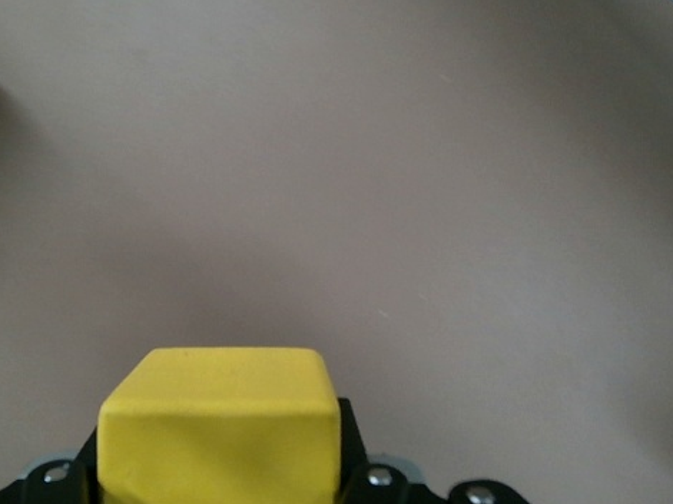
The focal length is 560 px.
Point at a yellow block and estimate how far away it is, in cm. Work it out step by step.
Position in the image: (219, 437)
Opposite edges: (98, 457), (338, 457)
Apparent size = 338 - 98 = 240 px
Real size ~ 4.9 cm
Distance = focal length * real size / apparent size = 560 * 4.9 / 240 = 11.4 cm
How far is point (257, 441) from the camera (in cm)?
10.9
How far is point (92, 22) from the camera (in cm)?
40.7
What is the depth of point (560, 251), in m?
0.449
